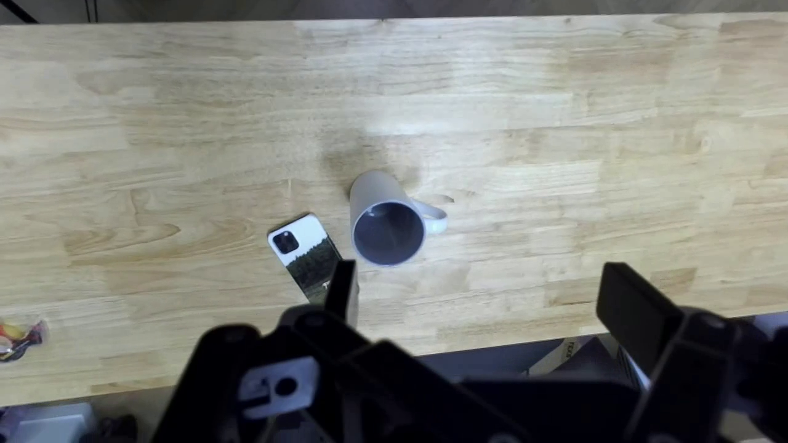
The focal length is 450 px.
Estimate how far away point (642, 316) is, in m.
0.132
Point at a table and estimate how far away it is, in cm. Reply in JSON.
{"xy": [554, 154], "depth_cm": 63.4}
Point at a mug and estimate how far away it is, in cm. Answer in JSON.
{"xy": [377, 192], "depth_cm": 51.7}
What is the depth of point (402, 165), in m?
0.605
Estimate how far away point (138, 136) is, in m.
0.538
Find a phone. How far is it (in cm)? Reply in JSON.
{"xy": [308, 249], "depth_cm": 62.6}
